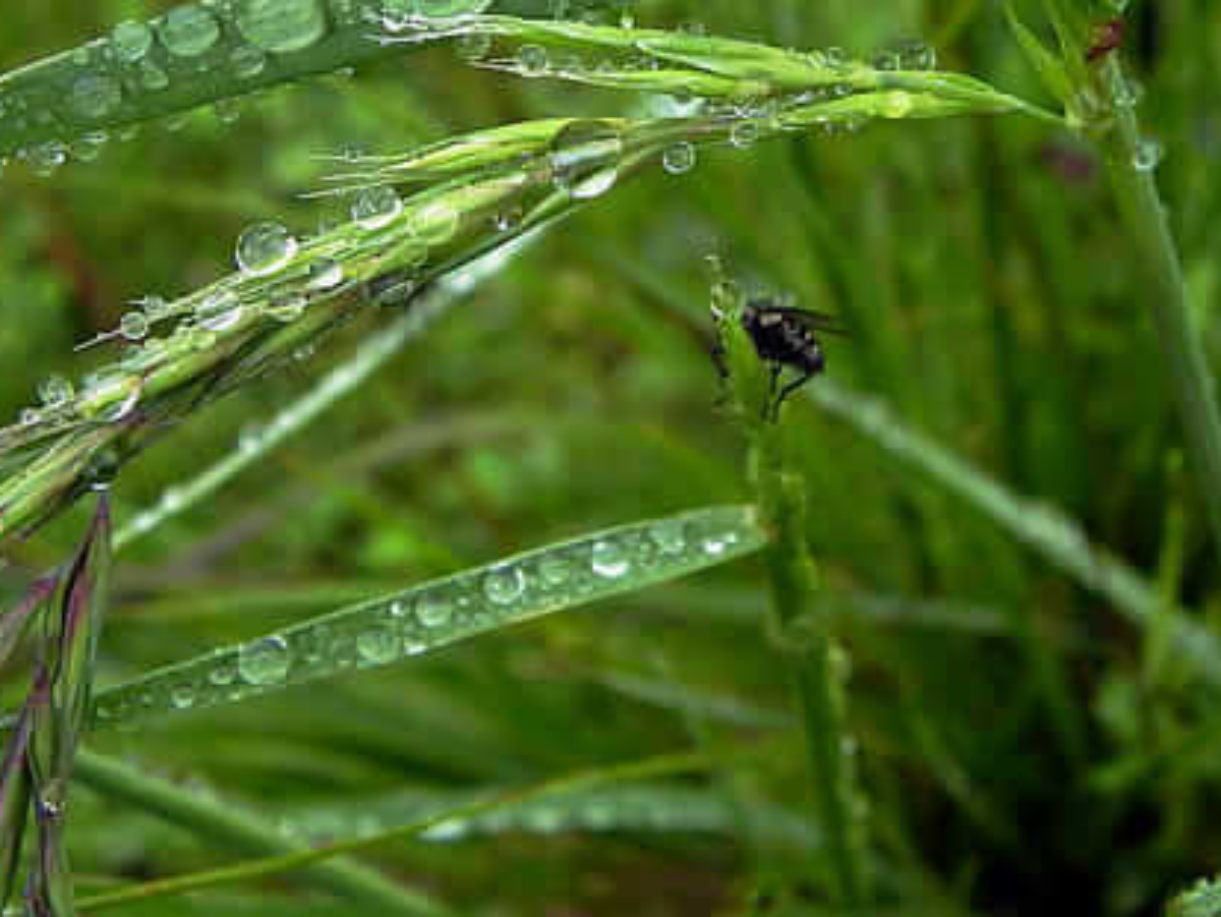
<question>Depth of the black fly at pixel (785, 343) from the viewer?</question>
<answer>Roughly 12.0 cm.</answer>
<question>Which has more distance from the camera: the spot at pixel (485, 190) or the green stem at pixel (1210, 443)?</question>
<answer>The green stem at pixel (1210, 443).</answer>
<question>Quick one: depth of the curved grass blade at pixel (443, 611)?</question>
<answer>Roughly 12.1 cm.</answer>
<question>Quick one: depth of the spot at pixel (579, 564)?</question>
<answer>Roughly 12.3 cm.</answer>
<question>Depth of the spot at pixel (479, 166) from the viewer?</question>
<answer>Roughly 10.2 cm.</answer>
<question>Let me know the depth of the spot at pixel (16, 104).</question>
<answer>Roughly 10.8 cm.</answer>
